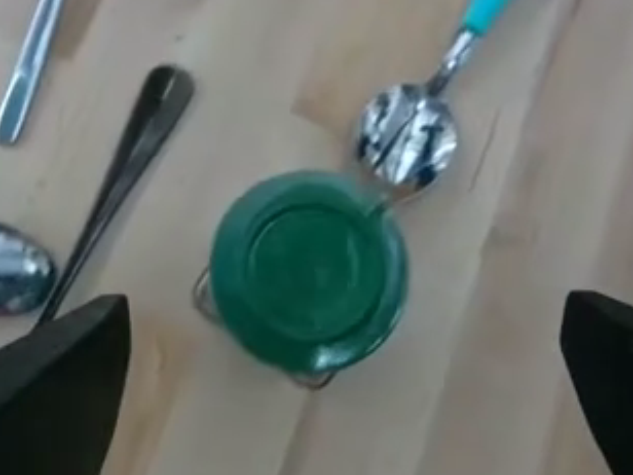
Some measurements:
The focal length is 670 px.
Would a ruler show the green lid as wider than 10 centimetres? (Y/N) -> N
What depth does the camera see the green lid at? -> approx. 14.3 centimetres
